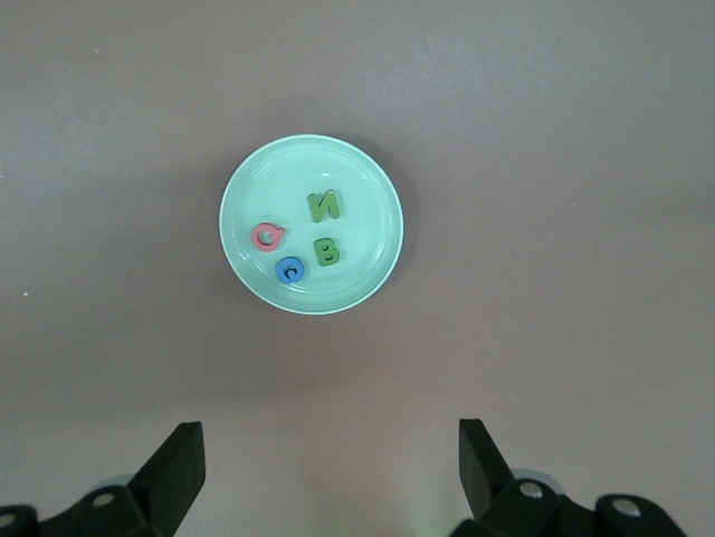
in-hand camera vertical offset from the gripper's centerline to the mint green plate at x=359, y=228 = Up 2.7 inches.
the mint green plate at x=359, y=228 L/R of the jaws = Right.
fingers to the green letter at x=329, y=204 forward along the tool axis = 12.7 inches.
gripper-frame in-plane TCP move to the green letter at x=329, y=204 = Left 0.8 inches / up 3.8 inches.
